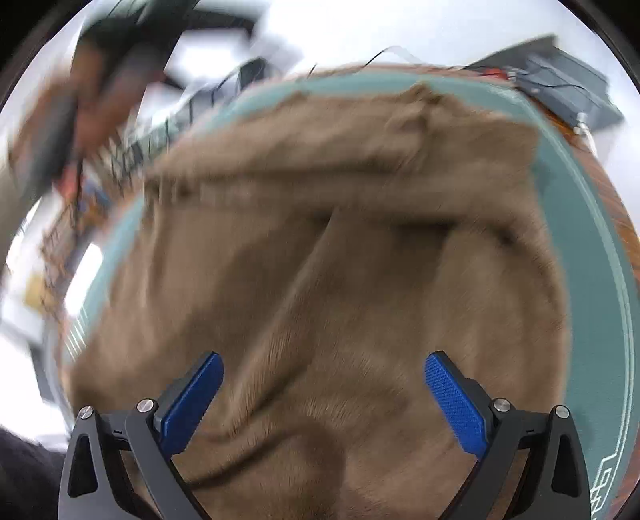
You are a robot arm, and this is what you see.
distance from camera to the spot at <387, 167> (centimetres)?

17.7

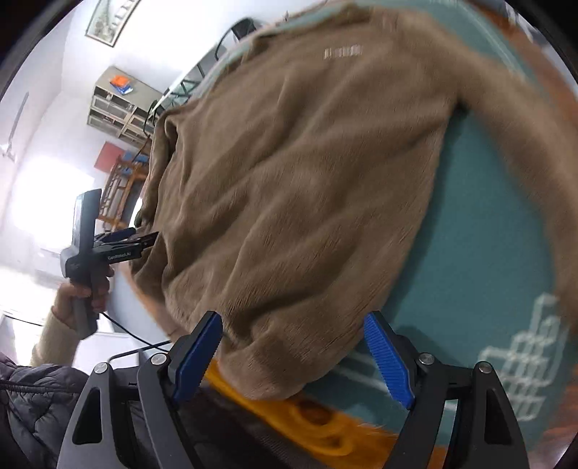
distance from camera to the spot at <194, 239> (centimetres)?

22.1

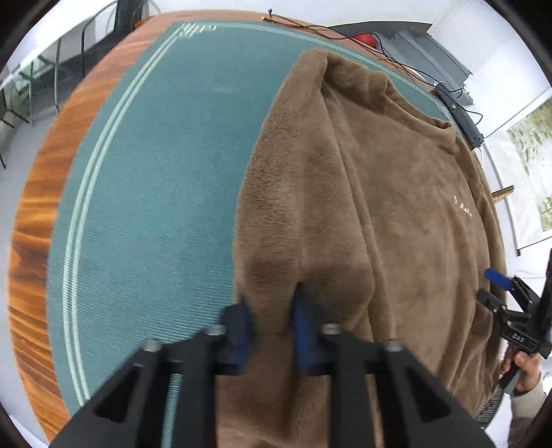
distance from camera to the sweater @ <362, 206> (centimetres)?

16.3

